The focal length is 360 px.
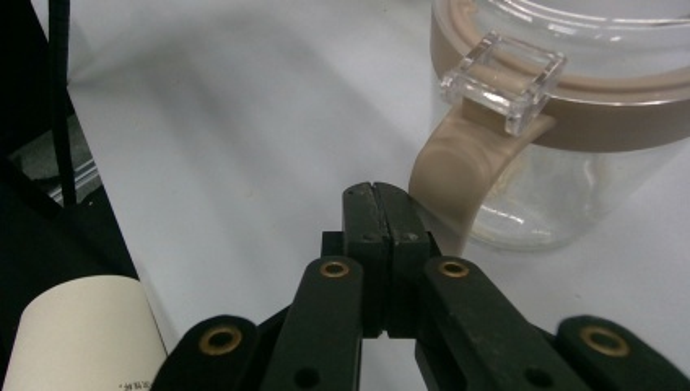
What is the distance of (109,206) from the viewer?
0.219 m

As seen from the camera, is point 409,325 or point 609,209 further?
point 609,209

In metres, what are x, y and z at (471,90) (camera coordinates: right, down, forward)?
(0.028, -0.023, 0.079)

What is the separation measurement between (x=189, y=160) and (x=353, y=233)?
0.166 meters

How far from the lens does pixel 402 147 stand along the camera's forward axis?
0.612ft

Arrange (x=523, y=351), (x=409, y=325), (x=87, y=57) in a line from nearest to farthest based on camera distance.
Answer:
(x=523, y=351) < (x=409, y=325) < (x=87, y=57)

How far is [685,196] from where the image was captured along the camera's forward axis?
147 millimetres

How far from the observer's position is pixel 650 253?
0.140m

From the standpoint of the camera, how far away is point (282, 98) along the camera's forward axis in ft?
0.723

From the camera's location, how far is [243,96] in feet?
0.749

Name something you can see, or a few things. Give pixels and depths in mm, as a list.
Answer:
- tan strap (456,166): 86 mm

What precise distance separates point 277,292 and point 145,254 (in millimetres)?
80

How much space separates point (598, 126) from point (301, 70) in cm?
17.3

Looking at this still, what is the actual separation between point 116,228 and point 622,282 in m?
0.255

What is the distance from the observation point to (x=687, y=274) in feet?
0.438

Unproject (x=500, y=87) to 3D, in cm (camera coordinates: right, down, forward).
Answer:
(3.5, -2.4, 7.9)

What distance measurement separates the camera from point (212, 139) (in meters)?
0.217

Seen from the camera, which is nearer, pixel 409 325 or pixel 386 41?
pixel 409 325
